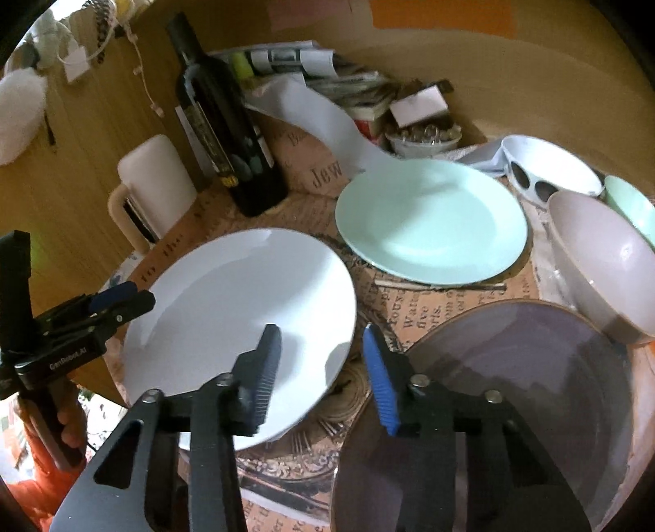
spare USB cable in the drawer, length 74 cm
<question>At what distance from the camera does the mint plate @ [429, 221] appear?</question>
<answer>21.4 cm</answer>
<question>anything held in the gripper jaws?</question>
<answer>no, nothing held</answer>
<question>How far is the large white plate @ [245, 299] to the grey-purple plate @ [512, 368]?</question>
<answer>19.8 cm</answer>
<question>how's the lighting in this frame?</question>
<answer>fairly dim, brighter at upper left</answer>
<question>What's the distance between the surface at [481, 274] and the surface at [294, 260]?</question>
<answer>14.4 cm</answer>
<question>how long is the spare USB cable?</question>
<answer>74 cm</answer>
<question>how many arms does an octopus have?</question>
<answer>eight</answer>
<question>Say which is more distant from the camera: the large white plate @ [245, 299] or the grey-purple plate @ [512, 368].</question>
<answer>The large white plate</answer>
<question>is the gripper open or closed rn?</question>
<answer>open</answer>
